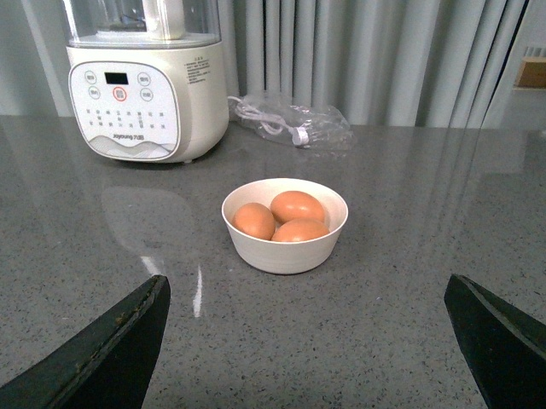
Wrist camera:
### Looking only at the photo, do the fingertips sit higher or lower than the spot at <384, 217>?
The fingertips are lower in the photo.

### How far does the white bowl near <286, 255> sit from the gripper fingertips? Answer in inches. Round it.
Around 7 in, I'd say.

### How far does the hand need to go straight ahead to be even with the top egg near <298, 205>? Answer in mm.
221 mm.

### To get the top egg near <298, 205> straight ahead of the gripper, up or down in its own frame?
Move down.

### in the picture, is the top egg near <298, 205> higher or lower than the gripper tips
The top egg near <298, 205> is higher in the picture.

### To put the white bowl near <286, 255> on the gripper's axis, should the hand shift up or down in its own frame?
It's down in the gripper's frame.

